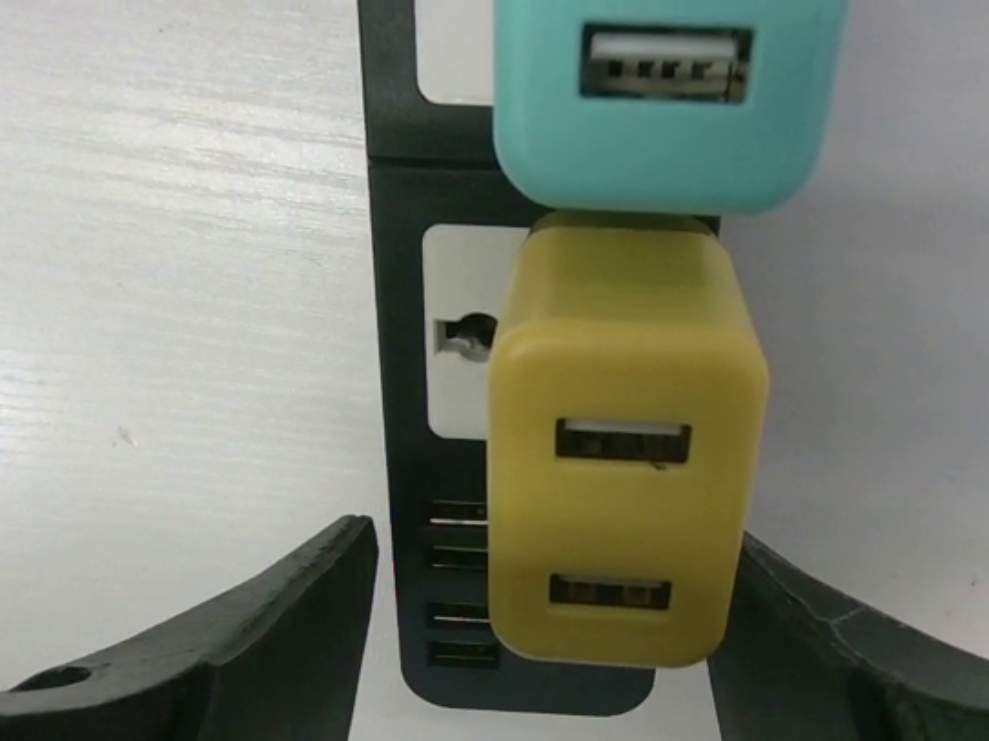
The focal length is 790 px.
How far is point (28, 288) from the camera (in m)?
0.15
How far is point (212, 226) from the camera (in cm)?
14.2
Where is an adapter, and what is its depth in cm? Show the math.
Pixel: (663, 95)
Opposite edges: (494, 107), (827, 107)
Size in the image = 827 - 494 = 333 px
Physical size: about 2.5 cm
Distance from the camera = focal length * physical size / size in the image = 790 * 2.5 / 333 = 5.9 cm
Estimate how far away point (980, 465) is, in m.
0.16
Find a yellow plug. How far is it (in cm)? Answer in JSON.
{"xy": [625, 363], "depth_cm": 7.0}
